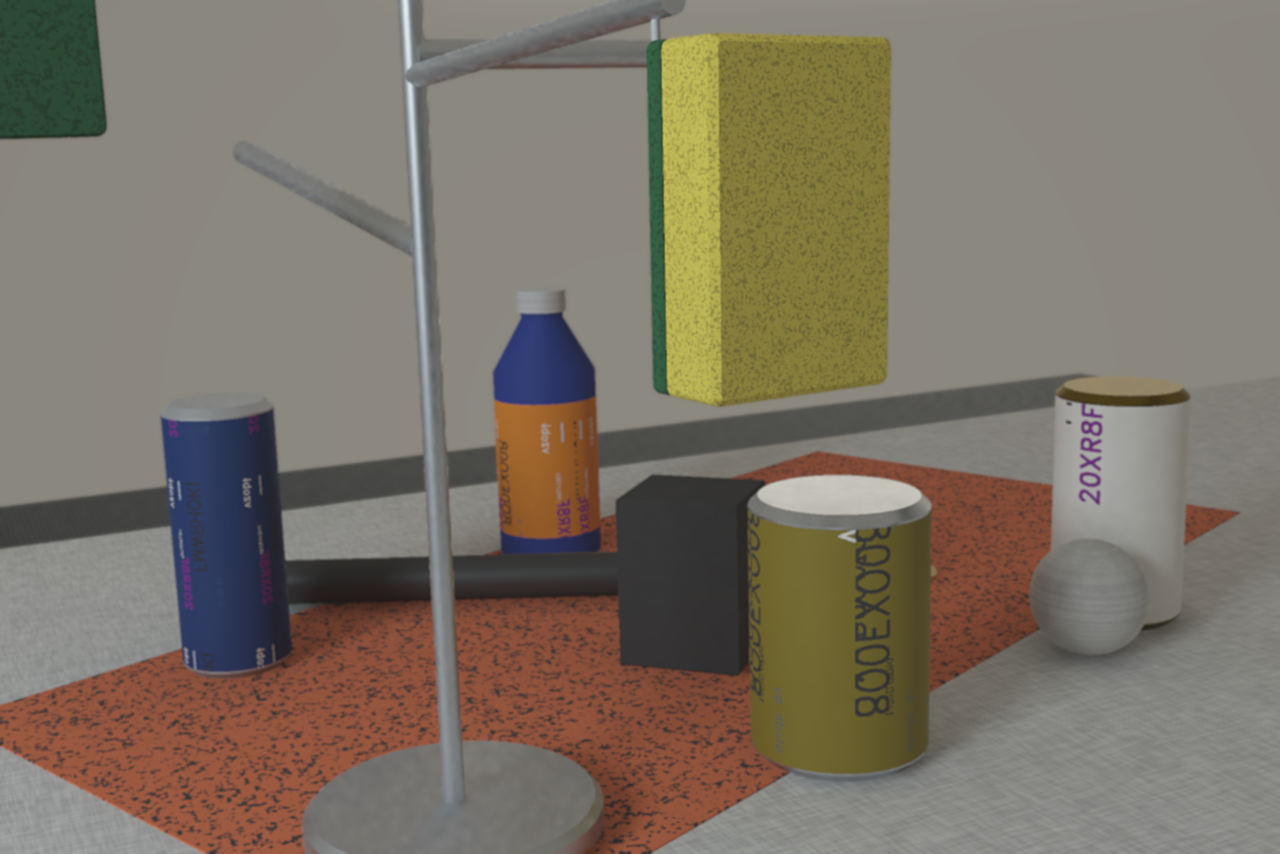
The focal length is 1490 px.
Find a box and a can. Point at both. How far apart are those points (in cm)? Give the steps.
Box: pixel (684, 573), depth ≈ 70.8 cm
Can: pixel (1125, 476), depth ≈ 73.8 cm
Difference in the image plane ≈ 22.5 cm
Depth difference = 73.8 - 70.8 = 3.0 cm
Total distance = √(difference in the image plane² + depth difference²) = √(22.5² + 3.0²) = 22.7 cm
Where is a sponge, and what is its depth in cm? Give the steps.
Location: (768, 214)
Edge pixels: (768, 34), (768, 399)
Size in pixels = 399 - 34 = 365 px
Real size ≈ 9.3 cm
Depth = focal length × real size / size in pixels = 1490 × 9.3 / 365 = 38.0 cm
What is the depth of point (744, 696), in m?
0.69
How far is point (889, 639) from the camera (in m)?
0.58
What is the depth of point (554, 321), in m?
0.90
